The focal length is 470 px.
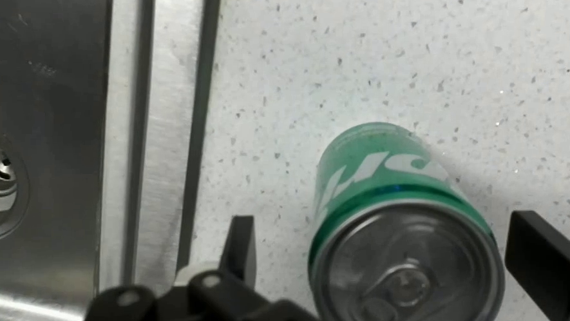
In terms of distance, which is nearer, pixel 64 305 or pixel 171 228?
pixel 171 228

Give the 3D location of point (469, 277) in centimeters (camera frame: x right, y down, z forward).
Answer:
(5.5, 3.5, 13.9)

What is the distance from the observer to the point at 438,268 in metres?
0.139

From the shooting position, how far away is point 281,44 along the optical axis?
0.222 meters

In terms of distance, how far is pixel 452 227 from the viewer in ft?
0.445

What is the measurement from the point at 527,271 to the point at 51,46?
1.124 ft

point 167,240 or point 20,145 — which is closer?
point 167,240

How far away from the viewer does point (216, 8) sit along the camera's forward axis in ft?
0.718

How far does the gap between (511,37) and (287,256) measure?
151 mm

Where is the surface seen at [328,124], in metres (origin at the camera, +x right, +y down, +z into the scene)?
(0.021, -0.017, 0.230)

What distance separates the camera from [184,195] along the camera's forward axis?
0.243 metres

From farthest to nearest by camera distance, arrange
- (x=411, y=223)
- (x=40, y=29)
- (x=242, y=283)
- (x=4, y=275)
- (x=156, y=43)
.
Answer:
1. (x=4, y=275)
2. (x=40, y=29)
3. (x=156, y=43)
4. (x=411, y=223)
5. (x=242, y=283)

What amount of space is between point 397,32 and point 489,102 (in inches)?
2.14

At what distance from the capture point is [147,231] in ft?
0.812

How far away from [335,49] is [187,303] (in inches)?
5.75

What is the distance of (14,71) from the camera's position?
1.184 feet

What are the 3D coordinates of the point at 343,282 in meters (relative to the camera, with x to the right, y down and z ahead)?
(0.018, 0.037, 0.143)

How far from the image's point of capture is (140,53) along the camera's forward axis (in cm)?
22.4

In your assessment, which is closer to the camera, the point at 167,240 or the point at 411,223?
the point at 411,223

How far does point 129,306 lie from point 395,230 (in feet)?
0.249

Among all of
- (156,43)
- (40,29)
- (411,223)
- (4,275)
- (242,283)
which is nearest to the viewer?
(242,283)

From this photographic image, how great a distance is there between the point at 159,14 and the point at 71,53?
0.169 meters

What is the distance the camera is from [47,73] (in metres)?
0.358
